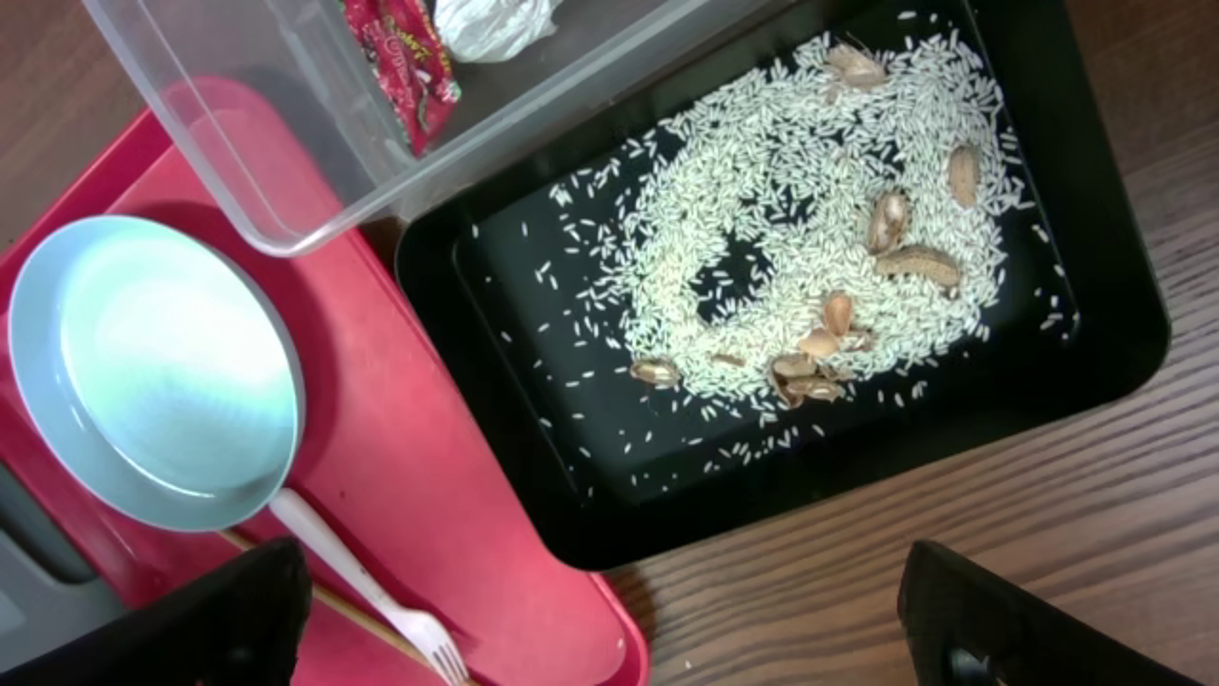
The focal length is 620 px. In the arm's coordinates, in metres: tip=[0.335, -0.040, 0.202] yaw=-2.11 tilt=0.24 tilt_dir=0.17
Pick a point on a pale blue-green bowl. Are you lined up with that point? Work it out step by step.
Pale blue-green bowl: pixel (149, 343)
Where the gripper would land: (676, 310)
Offset right in the image ≈ -0.302 m
Offset up in the image ≈ -0.031 m
Image right, in the arm's axes = (cos(yaw), sin(yaw)) = (cos(-2.11), sin(-2.11)) = (-0.513, -0.858)
Image up, in the arm's axes = (-sin(yaw), cos(yaw)) = (0.858, -0.513)
Move = offset right × image right + offset up × image up = -0.302 × (-0.513, -0.858) + (-0.031) × (0.858, -0.513) = (0.128, 0.275) m
New position = tip + move = (0.335, -0.040) + (0.128, 0.275) = (0.463, 0.235) m
Length of the move = √(0.128² + 0.275²) = 0.303 m
Lined up (within 0.02 m)? 0.303 ≥ 0.02, so no
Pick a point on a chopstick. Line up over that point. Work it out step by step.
Chopstick: pixel (324, 593)
Where the gripper would land: (676, 310)
Offset right in the image ≈ -0.207 m
Offset up in the image ≈ -0.183 m
Image right, in the arm's axes = (cos(yaw), sin(yaw)) = (cos(-2.11), sin(-2.11)) = (-0.513, -0.858)
Image up, in the arm's axes = (-sin(yaw), cos(yaw)) = (0.858, -0.513)
Move = offset right × image right + offset up × image up = -0.207 × (-0.513, -0.858) + (-0.183) × (0.858, -0.513) = (-0.051, 0.271) m
New position = tip + move = (0.335, -0.040) + (-0.051, 0.271) = (0.284, 0.231) m
Length of the move = √((-0.051)² + 0.271²) = 0.276 m
Already lined up (within 0.02 m)? 0.276 ≥ 0.02, so no
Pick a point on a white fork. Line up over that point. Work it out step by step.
White fork: pixel (416, 625)
Where the gripper would land: (676, 310)
Offset right in the image ≈ -0.149 m
Offset up in the image ≈ -0.197 m
Image right, in the arm's axes = (cos(yaw), sin(yaw)) = (cos(-2.11), sin(-2.11)) = (-0.513, -0.858)
Image up, in the arm's axes = (-sin(yaw), cos(yaw)) = (0.858, -0.513)
Move = offset right × image right + offset up × image up = -0.149 × (-0.513, -0.858) + (-0.197) × (0.858, -0.513) = (-0.093, 0.229) m
New position = tip + move = (0.335, -0.040) + (-0.093, 0.229) = (0.242, 0.189) m
Length of the move = √((-0.093)² + 0.229²) = 0.247 m
Already lined up (within 0.02 m)? 0.247 ≥ 0.02, so no
